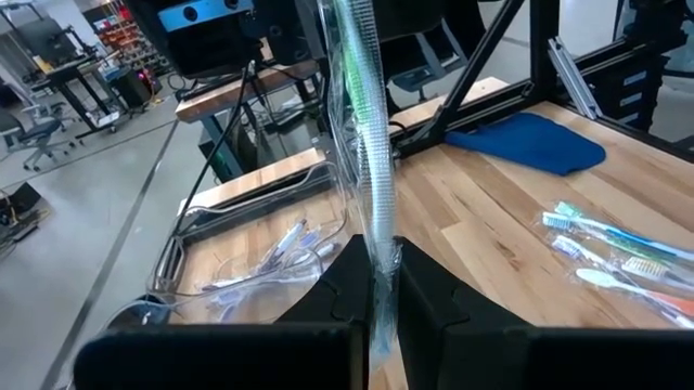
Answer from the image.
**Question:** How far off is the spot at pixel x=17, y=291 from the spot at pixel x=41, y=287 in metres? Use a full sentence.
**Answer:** The direct distance between the spot at pixel x=41, y=287 and the spot at pixel x=17, y=291 works out to 0.22 m.

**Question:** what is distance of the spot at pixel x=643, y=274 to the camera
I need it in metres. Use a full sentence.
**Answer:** The range from the camera to the spot at pixel x=643, y=274 is 0.34 m.

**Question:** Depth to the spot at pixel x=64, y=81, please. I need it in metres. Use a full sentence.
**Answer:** In camera coordinates, the spot at pixel x=64, y=81 has a depth of 4.49 m.

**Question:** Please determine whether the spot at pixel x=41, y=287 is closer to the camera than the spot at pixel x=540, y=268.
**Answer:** no

